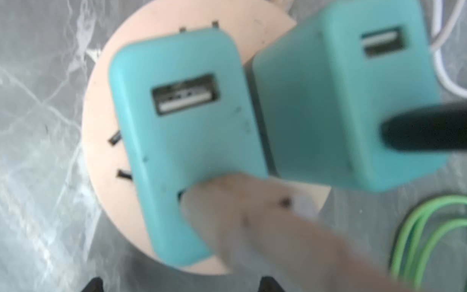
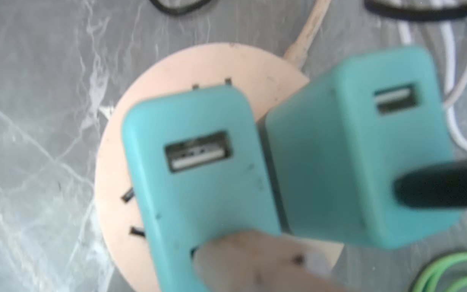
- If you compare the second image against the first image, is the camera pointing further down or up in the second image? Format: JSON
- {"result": "up"}
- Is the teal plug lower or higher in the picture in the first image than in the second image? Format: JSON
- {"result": "higher"}
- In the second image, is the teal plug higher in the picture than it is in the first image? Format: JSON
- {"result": "no"}
